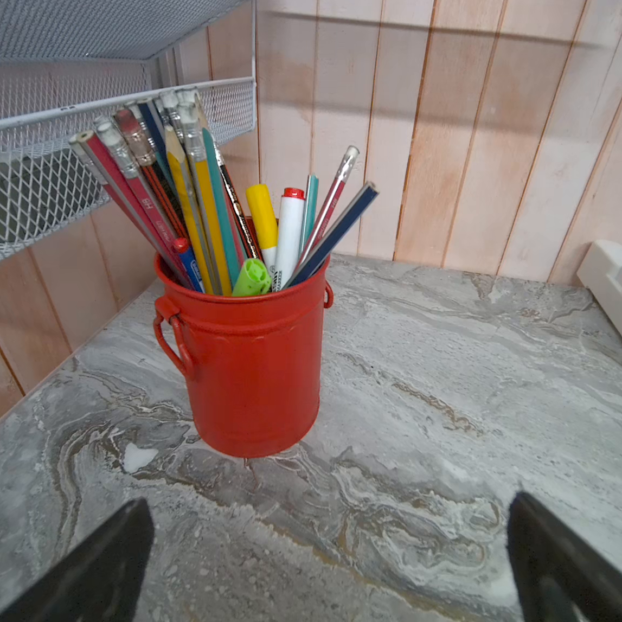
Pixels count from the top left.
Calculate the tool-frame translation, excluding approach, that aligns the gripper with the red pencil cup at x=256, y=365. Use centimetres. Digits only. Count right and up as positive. [-3.8, -2.7]
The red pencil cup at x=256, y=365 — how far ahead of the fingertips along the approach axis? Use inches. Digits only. 3.8
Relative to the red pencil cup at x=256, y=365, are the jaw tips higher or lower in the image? lower
